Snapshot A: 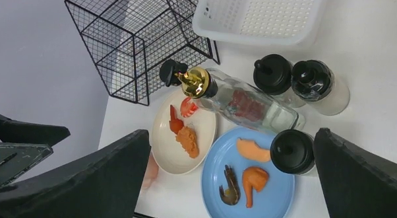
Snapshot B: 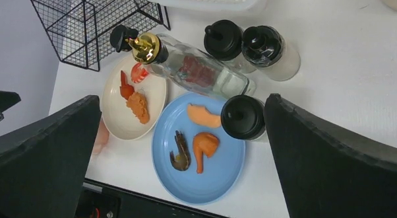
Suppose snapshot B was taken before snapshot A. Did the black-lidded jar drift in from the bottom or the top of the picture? The top
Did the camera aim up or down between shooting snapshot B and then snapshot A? Up
